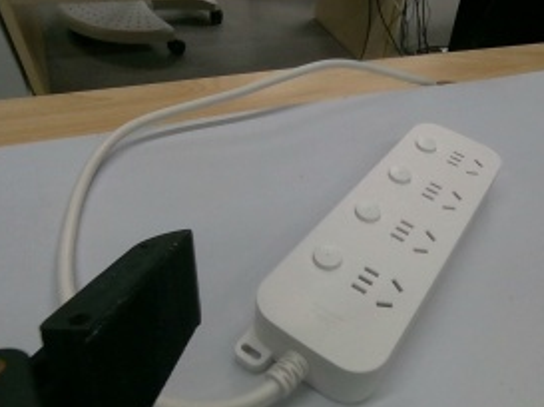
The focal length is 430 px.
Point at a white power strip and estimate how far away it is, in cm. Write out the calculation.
Position in the image: (379, 254)
Opposite edges: (323, 222), (431, 286)
Span in pixels = √((431 − 323)² + (286 − 222)²) = 126 px
True span ≈ 6.5 cm
Distance = focal length × true span ÷ span in pixels = 430 × 6.5 ÷ 126 = 22.2 cm
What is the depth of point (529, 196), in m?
0.33
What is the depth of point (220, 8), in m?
1.92
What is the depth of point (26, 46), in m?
1.16
